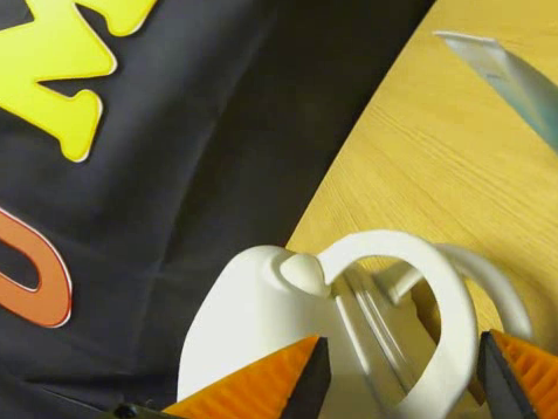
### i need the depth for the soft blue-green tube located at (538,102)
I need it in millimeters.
127 mm

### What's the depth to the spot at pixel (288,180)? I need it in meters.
0.554 m

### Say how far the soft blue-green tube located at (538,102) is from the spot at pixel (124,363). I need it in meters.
0.893 m

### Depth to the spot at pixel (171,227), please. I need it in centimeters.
57.6 cm

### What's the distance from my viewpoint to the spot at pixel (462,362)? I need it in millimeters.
116 mm

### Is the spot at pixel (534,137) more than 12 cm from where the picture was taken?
yes

